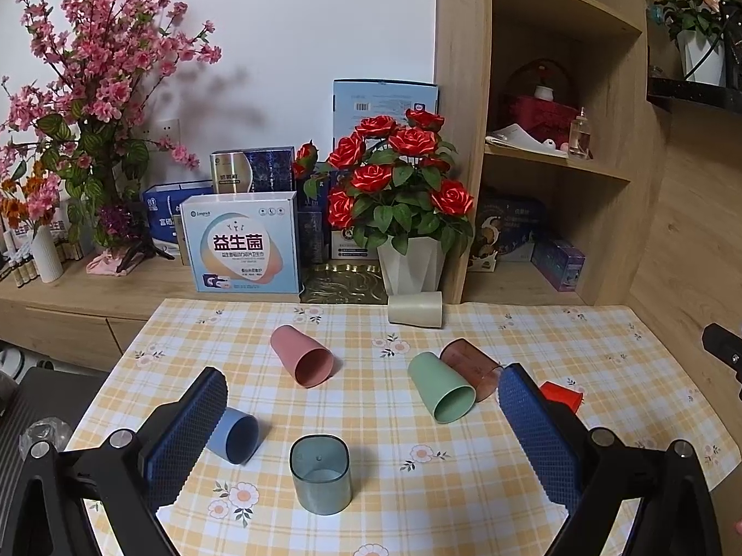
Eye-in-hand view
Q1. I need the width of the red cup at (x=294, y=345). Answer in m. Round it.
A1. 0.06

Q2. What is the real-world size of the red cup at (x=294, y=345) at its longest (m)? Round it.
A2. 0.12

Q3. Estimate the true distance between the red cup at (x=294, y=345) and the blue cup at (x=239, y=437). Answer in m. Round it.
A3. 0.16

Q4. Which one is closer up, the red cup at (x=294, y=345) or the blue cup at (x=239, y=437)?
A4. blue cup

